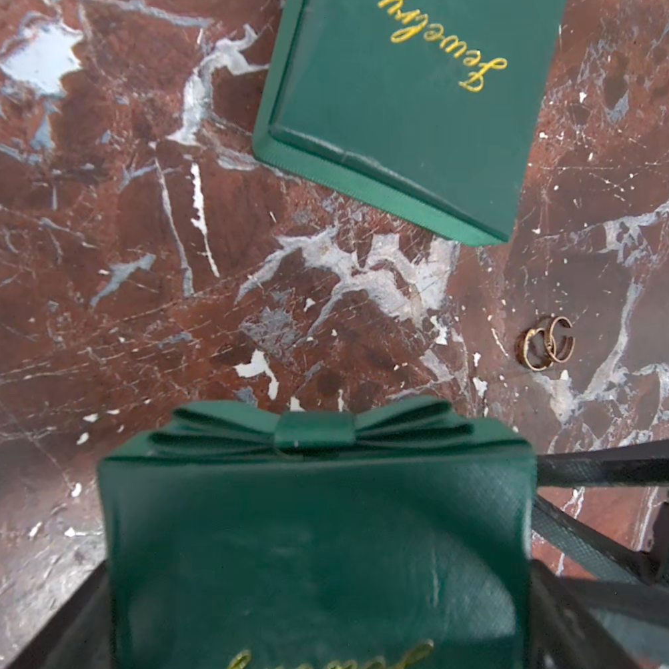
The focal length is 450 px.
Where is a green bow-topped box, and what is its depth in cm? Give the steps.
Position in the image: (315, 543)
Edges: (109, 565), (527, 565)
Size in pixels = 527 − 109 = 418 px
Physical size ≈ 8.0 cm
Depth = focal length × physical size ÷ size in pixels = 450 × 8.0 ÷ 418 = 8.6 cm
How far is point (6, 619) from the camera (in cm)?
13.0
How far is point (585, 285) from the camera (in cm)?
21.5
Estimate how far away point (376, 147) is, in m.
0.124
